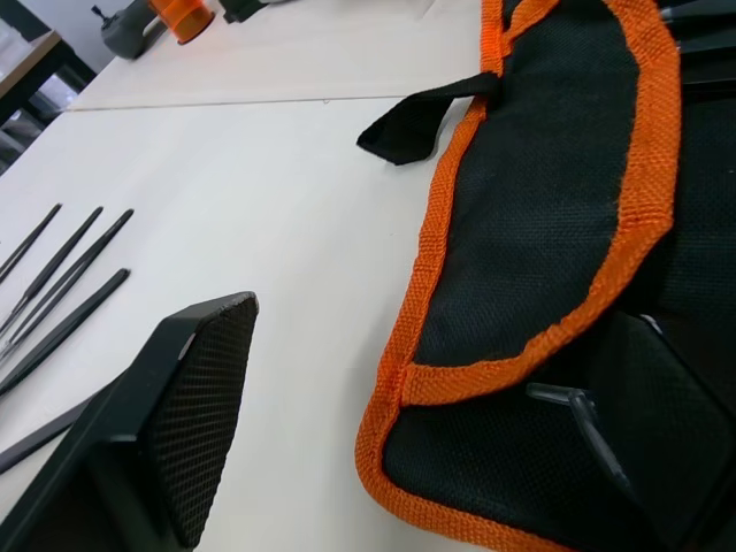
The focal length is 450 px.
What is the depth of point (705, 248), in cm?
9.3
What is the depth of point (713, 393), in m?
0.062
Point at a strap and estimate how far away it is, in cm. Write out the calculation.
Position in the image: (420, 115)
Edge pixels: (378, 157), (489, 70)
Apparent size = sqrt((489 - 378)^2 + (157 - 70)^2) = 141 px
Real size ≈ 5.1 cm
Distance = focal length * real size / apparent size = 450 * 5.1 / 141 = 16.3 cm
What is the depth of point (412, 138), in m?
0.174
